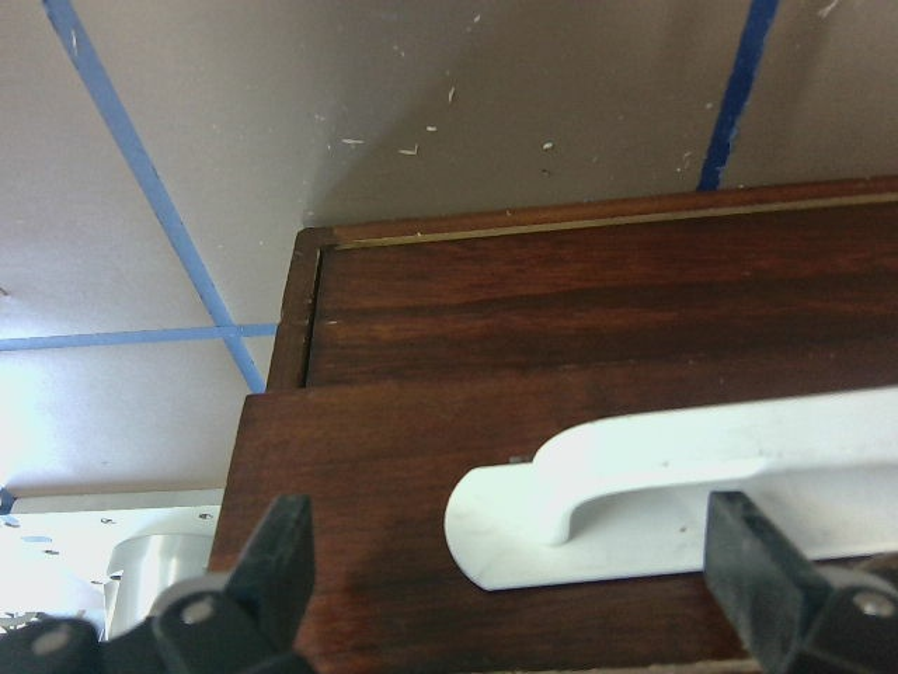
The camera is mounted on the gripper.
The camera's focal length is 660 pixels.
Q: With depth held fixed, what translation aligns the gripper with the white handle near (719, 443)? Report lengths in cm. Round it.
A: right: 4; up: 2
